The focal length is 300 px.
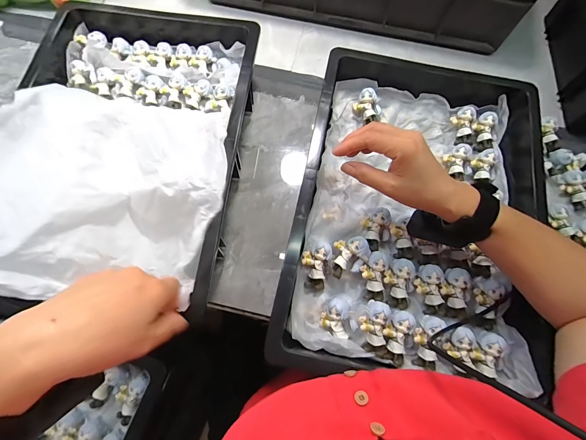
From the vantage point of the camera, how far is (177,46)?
1.528 feet

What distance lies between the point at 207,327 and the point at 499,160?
57.1 cm

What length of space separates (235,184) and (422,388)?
1.133 feet

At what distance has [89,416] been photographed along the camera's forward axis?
0.410 meters

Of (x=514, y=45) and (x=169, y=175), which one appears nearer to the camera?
(x=169, y=175)

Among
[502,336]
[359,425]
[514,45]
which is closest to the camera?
[359,425]

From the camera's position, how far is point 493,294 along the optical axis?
0.359m

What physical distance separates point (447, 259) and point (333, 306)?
167mm

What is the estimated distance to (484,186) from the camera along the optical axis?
0.311 metres

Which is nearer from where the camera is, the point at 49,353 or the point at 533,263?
the point at 49,353

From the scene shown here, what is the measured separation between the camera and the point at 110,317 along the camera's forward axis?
0.199 m

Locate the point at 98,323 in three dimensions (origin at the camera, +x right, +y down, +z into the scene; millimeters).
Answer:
(-124, 66, 192)

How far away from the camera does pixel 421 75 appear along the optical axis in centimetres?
44.3

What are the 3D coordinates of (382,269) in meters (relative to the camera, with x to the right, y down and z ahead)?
(0.112, 0.061, 0.376)

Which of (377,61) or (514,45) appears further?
(514,45)

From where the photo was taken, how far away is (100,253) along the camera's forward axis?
12.33 inches

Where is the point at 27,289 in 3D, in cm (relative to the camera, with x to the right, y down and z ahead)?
(-23.8, 6.2, 27.0)

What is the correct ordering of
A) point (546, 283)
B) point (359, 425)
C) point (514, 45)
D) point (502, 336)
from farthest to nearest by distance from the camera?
point (514, 45) → point (502, 336) → point (546, 283) → point (359, 425)

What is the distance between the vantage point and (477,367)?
0.348 m

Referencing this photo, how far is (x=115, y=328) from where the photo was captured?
7.84 inches

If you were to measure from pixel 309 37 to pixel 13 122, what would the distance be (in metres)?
0.462

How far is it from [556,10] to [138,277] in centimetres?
69.6

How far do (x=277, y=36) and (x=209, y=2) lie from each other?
0.518 ft
